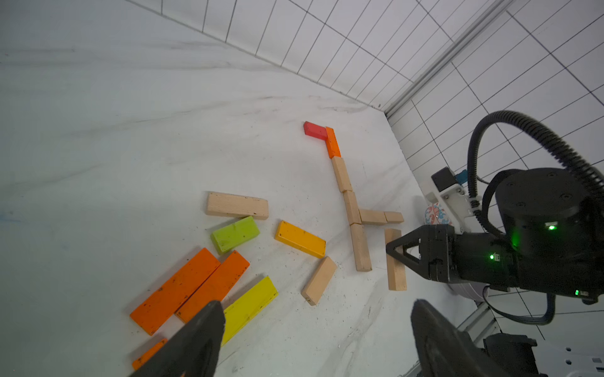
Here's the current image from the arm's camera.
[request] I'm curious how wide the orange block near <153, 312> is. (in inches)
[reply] 1.1
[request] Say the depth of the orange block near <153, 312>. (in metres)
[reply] 0.217
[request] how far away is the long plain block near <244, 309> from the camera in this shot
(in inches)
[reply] 10.3
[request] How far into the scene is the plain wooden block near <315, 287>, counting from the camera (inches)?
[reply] 13.0
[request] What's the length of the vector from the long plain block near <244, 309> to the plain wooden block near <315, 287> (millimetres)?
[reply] 113
